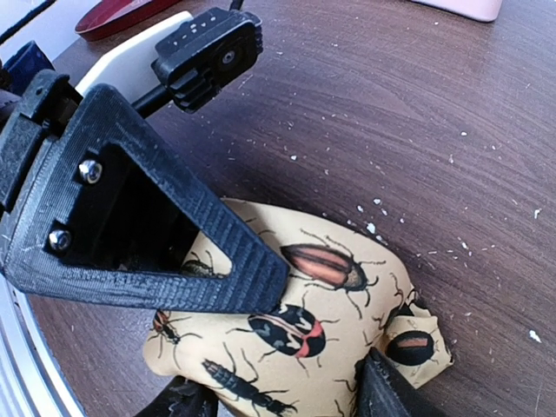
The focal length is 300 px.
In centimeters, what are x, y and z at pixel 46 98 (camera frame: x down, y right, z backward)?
(-3.4, -7.3, -6.7)

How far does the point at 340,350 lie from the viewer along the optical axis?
0.248ft

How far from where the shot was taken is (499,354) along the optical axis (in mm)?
98

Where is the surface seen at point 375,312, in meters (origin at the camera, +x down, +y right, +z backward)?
(0.032, 0.028, -0.082)

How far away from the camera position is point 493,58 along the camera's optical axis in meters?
0.188

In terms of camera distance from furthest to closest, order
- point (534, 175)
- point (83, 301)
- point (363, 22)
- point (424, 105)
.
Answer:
point (363, 22), point (424, 105), point (534, 175), point (83, 301)

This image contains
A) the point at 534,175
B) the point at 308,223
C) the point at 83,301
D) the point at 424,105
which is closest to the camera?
the point at 83,301

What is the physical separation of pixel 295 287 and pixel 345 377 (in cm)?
3.1

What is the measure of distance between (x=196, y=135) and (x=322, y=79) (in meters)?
0.099

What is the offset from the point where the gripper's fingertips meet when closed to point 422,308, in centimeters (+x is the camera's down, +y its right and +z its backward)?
(-1.2, 5.7, -1.7)

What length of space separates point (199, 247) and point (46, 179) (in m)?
0.049

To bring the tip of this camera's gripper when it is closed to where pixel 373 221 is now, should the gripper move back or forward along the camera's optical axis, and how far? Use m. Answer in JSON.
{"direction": "forward", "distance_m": 0.051}

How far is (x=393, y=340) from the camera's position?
100mm

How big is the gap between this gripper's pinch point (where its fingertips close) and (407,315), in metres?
0.050

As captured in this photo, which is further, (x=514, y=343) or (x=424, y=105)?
(x=424, y=105)

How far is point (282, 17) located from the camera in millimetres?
263

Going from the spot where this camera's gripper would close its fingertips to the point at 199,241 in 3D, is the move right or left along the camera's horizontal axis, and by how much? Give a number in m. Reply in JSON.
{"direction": "left", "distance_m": 0.027}

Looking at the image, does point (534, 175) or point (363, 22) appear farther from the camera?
point (363, 22)

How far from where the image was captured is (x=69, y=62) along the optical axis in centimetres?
35.7

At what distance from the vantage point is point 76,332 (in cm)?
14.1

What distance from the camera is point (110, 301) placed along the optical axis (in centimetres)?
6.5

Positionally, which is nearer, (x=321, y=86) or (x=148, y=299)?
(x=148, y=299)

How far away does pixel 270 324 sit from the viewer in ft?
0.245

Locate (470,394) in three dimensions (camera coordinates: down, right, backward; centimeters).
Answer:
(8.3, 8.4, -9.4)

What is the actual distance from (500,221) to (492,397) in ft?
0.294

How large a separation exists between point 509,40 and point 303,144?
250 millimetres

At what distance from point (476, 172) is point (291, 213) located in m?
0.123
